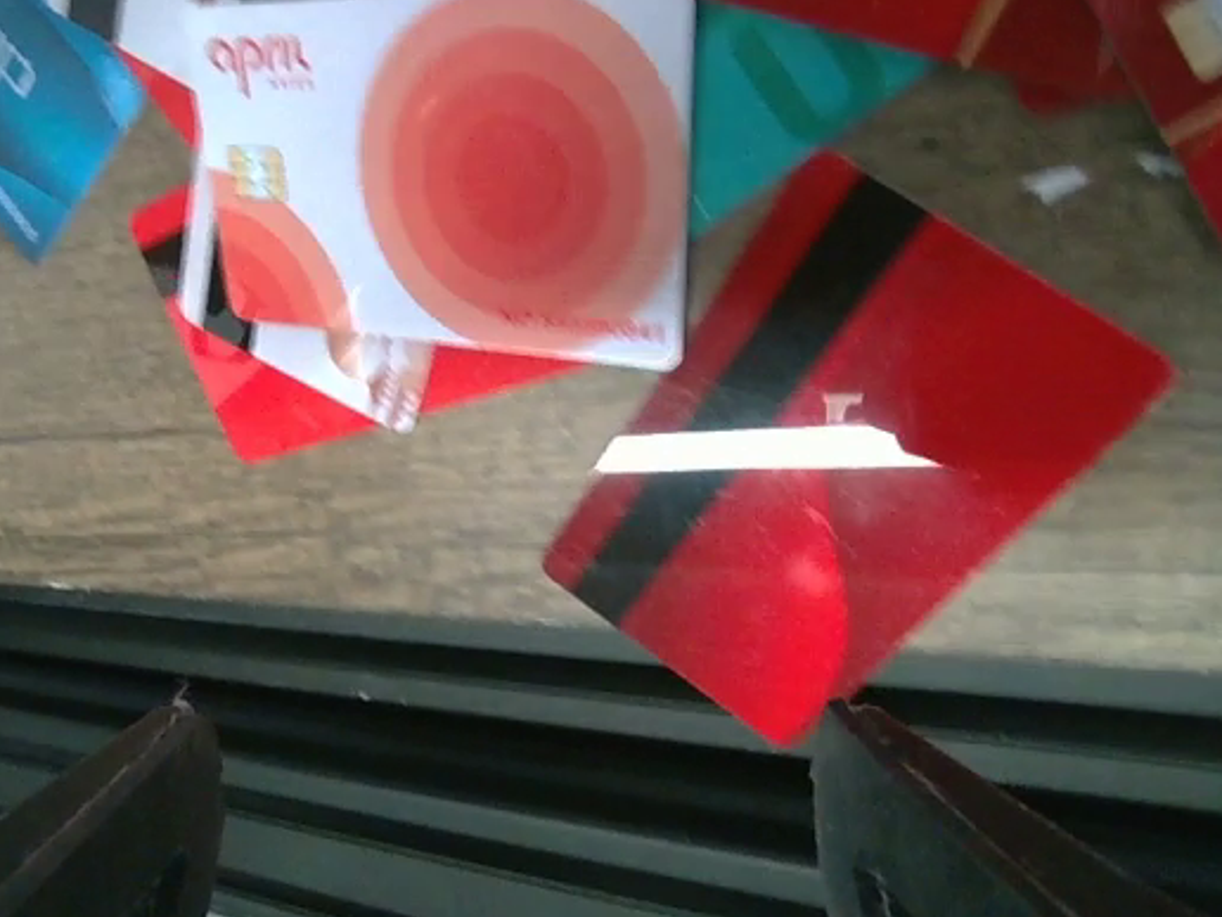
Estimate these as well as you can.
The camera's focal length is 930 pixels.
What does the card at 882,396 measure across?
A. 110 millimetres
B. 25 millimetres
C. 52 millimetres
C
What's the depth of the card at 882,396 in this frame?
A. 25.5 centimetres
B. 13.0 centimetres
B
